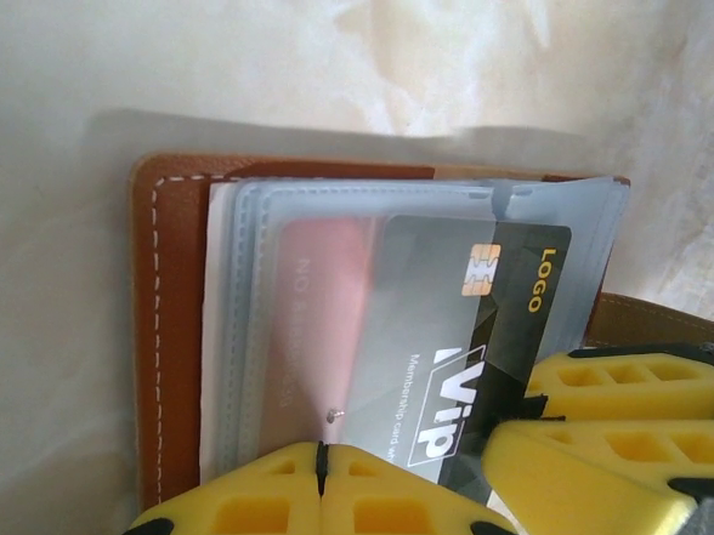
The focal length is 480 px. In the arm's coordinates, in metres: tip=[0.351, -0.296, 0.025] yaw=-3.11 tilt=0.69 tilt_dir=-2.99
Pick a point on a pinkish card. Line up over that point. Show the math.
Pinkish card: at (313, 305)
Spot straight below the gripper: (289, 441)
Error right in the image ≈ -0.002 m
Error up in the image ≈ 0.036 m
Image right, in the arm's axes = (cos(yaw), sin(yaw)) = (cos(-3.11), sin(-3.11)) = (-1.000, -0.032)
Image up, in the arm's axes = (-sin(yaw), cos(yaw)) = (0.032, -1.000)
Move = error right · image right + error up · image up = -0.002 · (-1.000, -0.032) + 0.036 · (0.032, -1.000) = (0.003, -0.036) m
New position = tip + move = (0.351, -0.296) + (0.003, -0.036) = (0.354, -0.332) m
Length of the move = √(0.003² + (-0.036)²) = 0.036 m
Already lined up (within 0.02 m)? 0.036 ≥ 0.02, so no
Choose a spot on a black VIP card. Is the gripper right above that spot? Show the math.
Black VIP card: at (470, 353)
Spot straight below the gripper: (289, 441)
Error right in the image ≈ 0.039 m
Error up in the image ≈ 0.016 m
Image right, in the arm's axes = (cos(yaw), sin(yaw)) = (cos(-3.11), sin(-3.11)) = (-1.000, -0.032)
Image up, in the arm's axes = (-sin(yaw), cos(yaw)) = (0.032, -1.000)
Move = error right · image right + error up · image up = 0.039 · (-1.000, -0.032) + 0.016 · (0.032, -1.000) = (-0.038, -0.017) m
New position = tip + move = (0.351, -0.296) + (-0.038, -0.017) = (0.313, -0.313) m
Length of the move = √((-0.038)² + (-0.017)²) = 0.042 m
Lined up (within 0.02 m)? 0.042 ≥ 0.02, so no
